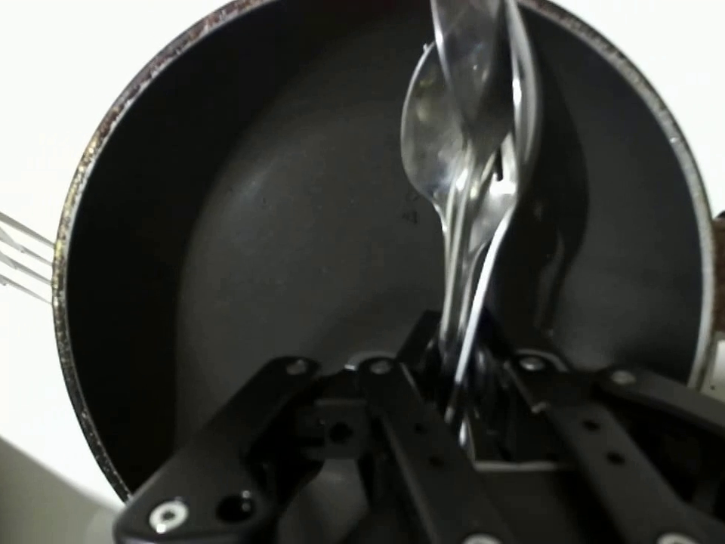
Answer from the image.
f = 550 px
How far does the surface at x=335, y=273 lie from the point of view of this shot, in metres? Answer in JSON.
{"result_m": 0.197}
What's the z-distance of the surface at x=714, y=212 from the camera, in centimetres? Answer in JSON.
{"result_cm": 20.4}
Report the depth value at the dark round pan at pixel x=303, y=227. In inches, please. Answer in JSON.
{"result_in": 7.6}
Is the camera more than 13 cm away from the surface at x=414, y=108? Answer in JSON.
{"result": true}
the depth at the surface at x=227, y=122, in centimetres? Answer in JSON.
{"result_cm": 17.4}
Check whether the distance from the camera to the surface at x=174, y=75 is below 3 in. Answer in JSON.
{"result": false}
